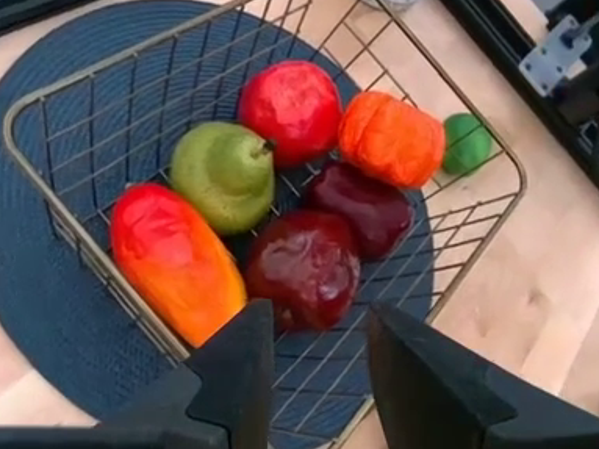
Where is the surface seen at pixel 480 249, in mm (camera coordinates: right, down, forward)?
(114, 16, 326)

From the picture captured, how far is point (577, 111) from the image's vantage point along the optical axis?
62.1 centimetres

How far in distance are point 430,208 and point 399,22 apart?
0.630 feet

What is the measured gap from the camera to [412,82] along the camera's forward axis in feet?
1.831

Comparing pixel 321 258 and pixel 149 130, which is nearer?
pixel 321 258

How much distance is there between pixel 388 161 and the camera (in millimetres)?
350

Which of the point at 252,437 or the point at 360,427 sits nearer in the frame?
the point at 252,437

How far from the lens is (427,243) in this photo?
1.573ft

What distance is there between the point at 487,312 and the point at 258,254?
10.36 inches

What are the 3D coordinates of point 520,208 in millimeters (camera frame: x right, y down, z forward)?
(239, -17, 565)

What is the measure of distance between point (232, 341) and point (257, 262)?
0.812 ft

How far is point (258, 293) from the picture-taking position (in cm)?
32.7

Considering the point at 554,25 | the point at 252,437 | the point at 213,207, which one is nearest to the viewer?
the point at 252,437

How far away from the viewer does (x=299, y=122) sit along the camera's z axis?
375 mm

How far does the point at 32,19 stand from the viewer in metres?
0.371

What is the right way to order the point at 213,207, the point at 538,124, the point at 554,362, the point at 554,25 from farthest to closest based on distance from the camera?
1. the point at 554,25
2. the point at 538,124
3. the point at 554,362
4. the point at 213,207

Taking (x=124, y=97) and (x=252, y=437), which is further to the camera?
(x=124, y=97)

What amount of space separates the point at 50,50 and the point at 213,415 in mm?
389

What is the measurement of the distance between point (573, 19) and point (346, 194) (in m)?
0.544

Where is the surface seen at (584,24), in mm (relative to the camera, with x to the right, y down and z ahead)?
(387, -273, 712)

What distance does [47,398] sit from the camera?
0.962 feet

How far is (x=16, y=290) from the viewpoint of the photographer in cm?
30.4

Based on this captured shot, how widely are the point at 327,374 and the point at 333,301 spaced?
0.267 ft
